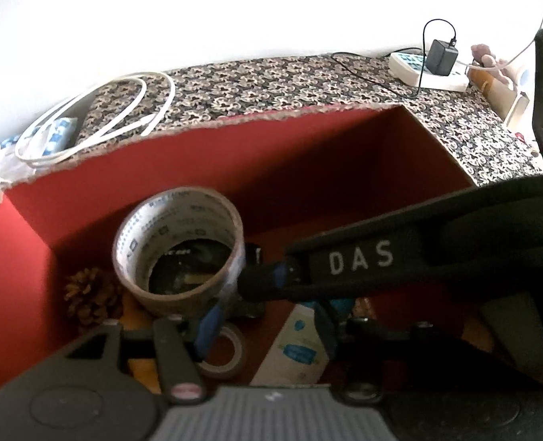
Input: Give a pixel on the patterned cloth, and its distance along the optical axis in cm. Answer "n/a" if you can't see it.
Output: <286, 83>, 43.9 cm
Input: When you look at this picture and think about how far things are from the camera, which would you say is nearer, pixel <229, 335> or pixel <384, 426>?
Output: pixel <384, 426>
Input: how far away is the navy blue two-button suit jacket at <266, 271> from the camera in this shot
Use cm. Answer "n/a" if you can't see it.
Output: n/a
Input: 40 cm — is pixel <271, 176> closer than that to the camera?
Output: yes
